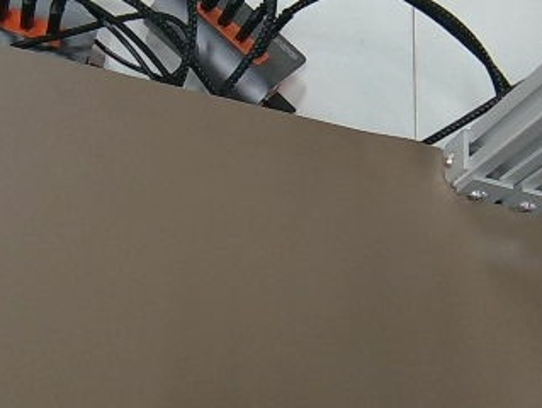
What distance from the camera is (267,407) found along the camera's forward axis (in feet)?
1.204

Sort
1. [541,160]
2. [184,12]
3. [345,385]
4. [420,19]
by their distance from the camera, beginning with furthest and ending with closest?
1. [420,19]
2. [184,12]
3. [541,160]
4. [345,385]

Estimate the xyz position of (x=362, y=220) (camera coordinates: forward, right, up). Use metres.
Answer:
(0.428, 0.050, -0.009)

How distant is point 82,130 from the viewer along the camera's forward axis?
1.289 feet

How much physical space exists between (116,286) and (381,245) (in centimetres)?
14.5

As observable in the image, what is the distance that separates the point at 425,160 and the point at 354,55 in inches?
5.86

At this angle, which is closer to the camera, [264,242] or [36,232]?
[36,232]

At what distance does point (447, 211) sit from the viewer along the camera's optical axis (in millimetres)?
450

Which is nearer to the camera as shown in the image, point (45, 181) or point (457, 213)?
point (45, 181)

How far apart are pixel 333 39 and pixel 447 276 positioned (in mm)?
221

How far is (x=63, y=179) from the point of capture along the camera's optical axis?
379 millimetres

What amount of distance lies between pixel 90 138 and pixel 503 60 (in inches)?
14.54

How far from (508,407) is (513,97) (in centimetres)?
16.1

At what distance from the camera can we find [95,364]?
0.348 meters

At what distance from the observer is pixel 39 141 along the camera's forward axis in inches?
15.06

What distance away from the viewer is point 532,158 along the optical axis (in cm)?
41.8

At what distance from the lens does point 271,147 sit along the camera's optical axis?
0.426 m

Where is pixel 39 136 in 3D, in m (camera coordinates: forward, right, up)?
(0.384, -0.112, 0.032)

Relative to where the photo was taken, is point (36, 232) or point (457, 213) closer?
point (36, 232)

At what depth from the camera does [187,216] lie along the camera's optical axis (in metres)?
0.394

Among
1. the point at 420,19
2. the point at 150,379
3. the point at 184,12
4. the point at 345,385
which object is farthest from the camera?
the point at 420,19

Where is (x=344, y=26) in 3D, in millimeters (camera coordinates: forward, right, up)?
(587, 54, 131)

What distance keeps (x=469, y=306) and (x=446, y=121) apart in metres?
0.192
